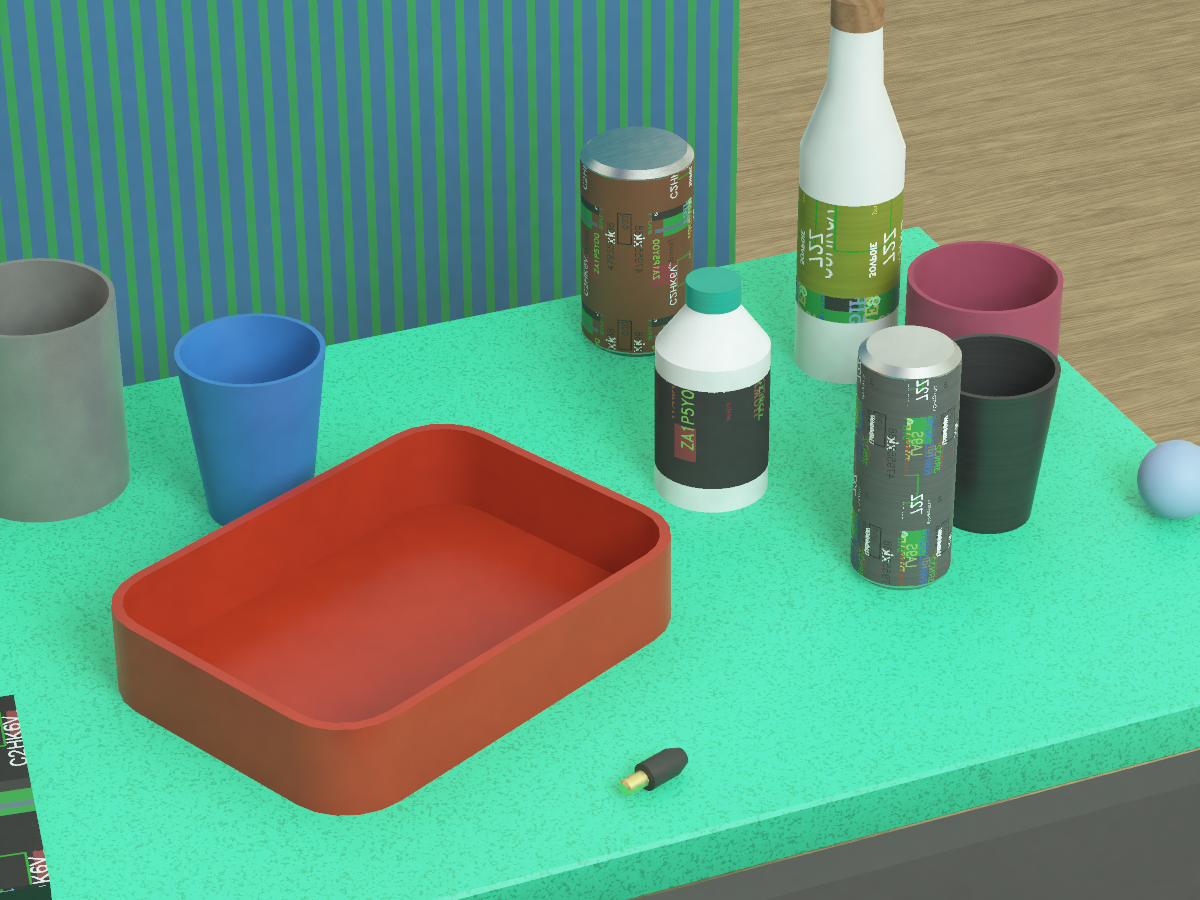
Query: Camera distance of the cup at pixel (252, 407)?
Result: Around 1.81 m
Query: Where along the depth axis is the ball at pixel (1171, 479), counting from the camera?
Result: Around 1.84 m
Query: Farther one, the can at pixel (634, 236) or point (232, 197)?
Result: Point (232, 197)
